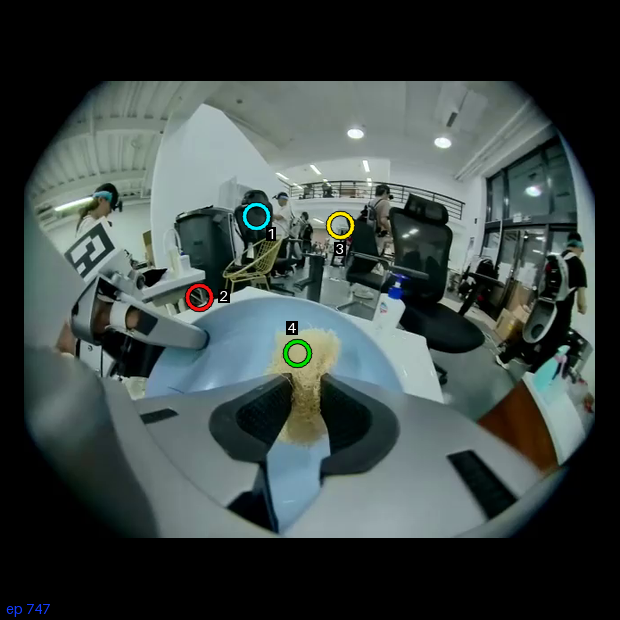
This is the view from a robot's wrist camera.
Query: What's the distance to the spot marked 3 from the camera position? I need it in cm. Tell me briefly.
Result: 514cm from the camera.
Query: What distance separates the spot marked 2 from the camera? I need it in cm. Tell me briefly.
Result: 91cm or so.
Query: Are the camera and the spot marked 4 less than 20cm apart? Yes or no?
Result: Yes.
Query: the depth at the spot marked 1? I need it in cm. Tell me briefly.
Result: About 104cm.
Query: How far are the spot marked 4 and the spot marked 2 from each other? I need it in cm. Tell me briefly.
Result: 120cm
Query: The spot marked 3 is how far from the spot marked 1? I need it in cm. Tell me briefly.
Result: 523cm or so.
